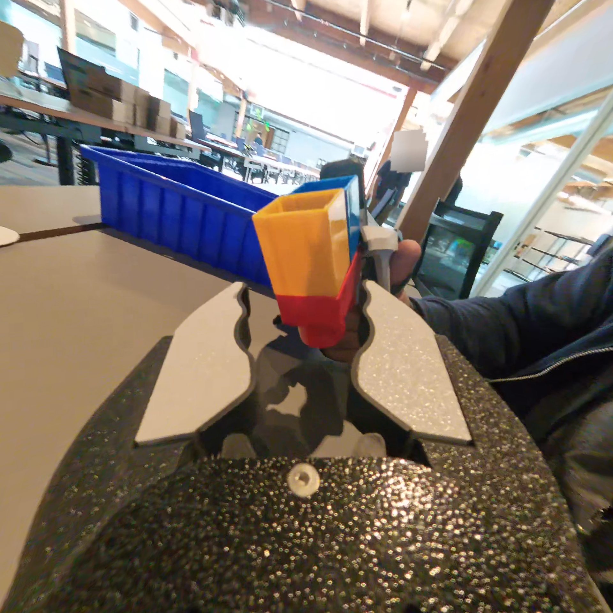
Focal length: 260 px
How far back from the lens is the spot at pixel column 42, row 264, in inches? 10.6 inches
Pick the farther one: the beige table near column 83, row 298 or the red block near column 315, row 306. The beige table
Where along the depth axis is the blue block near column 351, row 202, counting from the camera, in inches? 5.1 inches
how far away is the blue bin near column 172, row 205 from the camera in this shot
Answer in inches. 14.3 inches
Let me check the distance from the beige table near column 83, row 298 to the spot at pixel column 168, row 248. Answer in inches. 6.8 inches
